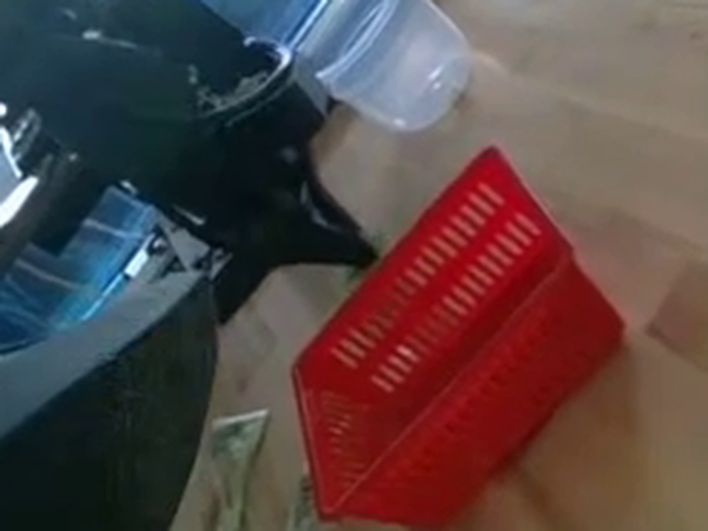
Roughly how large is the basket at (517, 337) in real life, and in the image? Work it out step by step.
Physical span: about 16.8 cm
Edges: (313, 498), (562, 236)
Apparent span = sqrt((562 - 313)^2 + (498 - 236)^2) = 361 px
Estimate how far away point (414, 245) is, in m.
0.457
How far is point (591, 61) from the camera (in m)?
0.541
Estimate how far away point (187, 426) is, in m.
0.098
